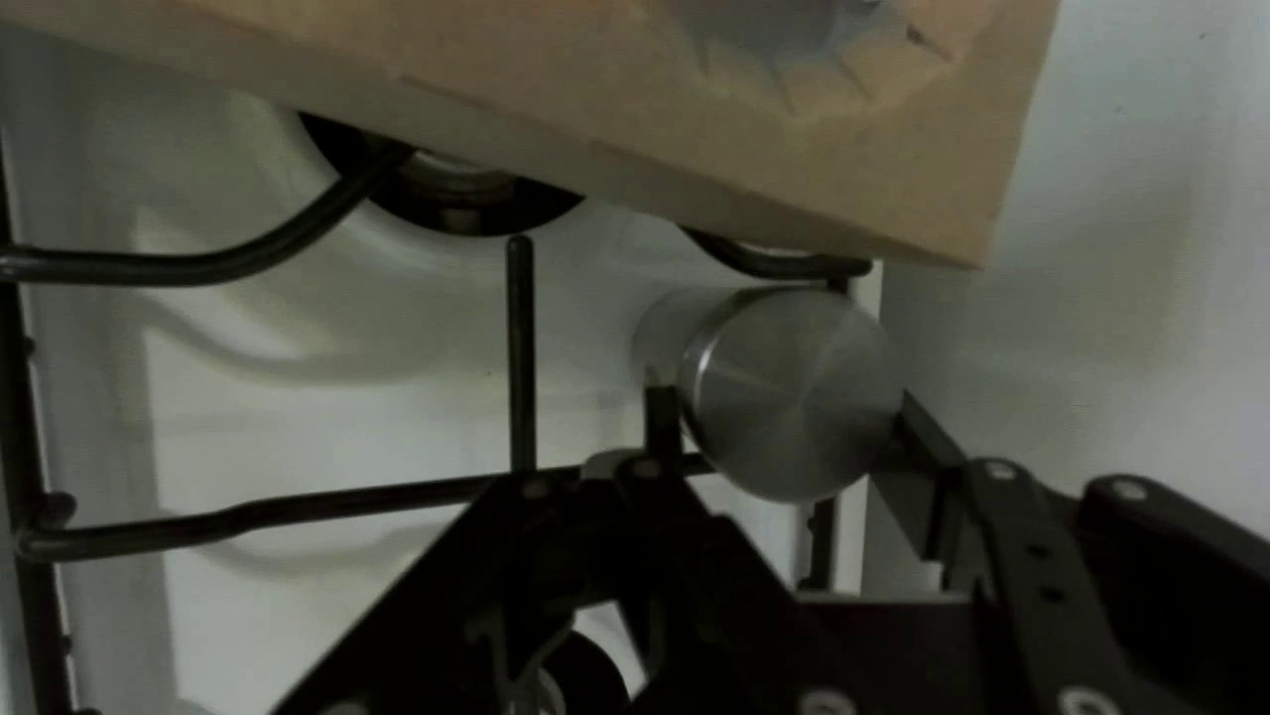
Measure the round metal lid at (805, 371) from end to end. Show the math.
Actual size ≈ 4.4 cm
Endpoints: (725, 474), (856, 307)
Size in the image = √((856 - 725)² + (474 - 307)²) = 212 px
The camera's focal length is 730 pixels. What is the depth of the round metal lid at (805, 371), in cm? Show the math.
Distance from the camera = focal length × actual size / size in the image = 730 × 4.4 / 212 = 15.2 cm
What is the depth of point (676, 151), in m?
0.10
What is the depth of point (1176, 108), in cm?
20.3
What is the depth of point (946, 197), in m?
0.12
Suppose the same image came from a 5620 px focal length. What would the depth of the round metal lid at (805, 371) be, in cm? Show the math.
Distance from the camera = focal length × actual size / size in the image = 5620 × 4.4 / 212 = 116.6 cm
